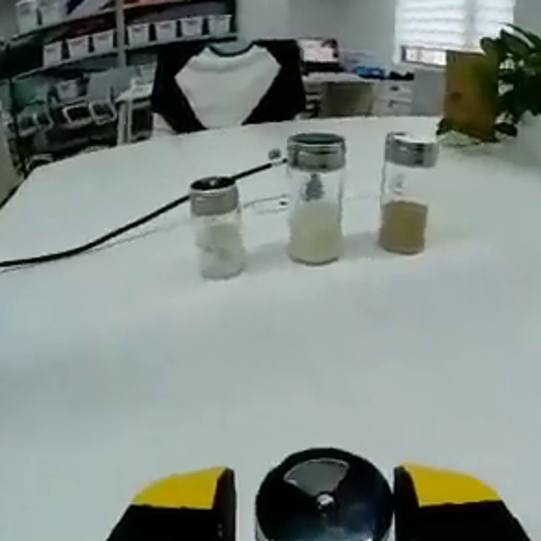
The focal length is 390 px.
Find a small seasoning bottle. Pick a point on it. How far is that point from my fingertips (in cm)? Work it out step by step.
Where the fingertips would meet: pixel (311, 448), depth: about 12.4 cm
Small seasoning bottle: pixel (213, 195), depth: about 32.1 cm
Ahead = object depth - fingertip depth = 32.1 - 12.4 = 19.7 cm
Right of the fingertips: about -8.8 cm
Down from the fingertips: about -13.9 cm
Total distance = sqrt(ahead^2 + right^2 + down^2) = sqrt(19.7^2 + (-8.8)^2 + (-13.9)^2) = 25.7 cm
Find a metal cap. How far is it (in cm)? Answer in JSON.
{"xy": [319, 152], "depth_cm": 32.4}
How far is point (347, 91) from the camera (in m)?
3.163
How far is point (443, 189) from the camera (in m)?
0.592
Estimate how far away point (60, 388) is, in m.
0.242
